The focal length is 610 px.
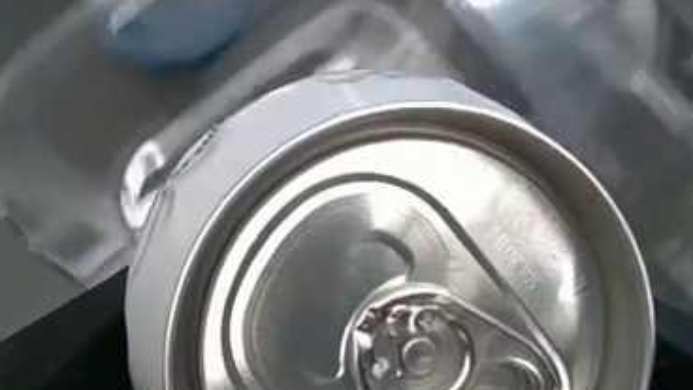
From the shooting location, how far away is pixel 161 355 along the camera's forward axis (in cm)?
6.5

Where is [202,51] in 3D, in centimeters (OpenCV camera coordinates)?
(-5.7, -5.7, 23.7)

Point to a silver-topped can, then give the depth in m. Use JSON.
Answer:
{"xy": [388, 302], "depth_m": 0.071}

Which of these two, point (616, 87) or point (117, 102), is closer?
point (117, 102)

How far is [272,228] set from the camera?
0.225 ft

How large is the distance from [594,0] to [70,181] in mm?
246

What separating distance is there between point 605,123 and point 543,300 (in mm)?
234

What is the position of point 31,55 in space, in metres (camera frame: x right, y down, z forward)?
(-0.130, -0.057, 0.238)

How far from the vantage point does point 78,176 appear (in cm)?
23.7

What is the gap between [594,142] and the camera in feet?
0.93

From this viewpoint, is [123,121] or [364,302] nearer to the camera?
[364,302]

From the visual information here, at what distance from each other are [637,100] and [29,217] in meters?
0.27

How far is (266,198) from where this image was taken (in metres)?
0.07

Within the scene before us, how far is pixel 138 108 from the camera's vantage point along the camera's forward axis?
0.24 metres

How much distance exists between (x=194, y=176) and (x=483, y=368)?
4.1 cm

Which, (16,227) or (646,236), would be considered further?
(646,236)

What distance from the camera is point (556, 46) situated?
28.5 cm

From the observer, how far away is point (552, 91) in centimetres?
28.2
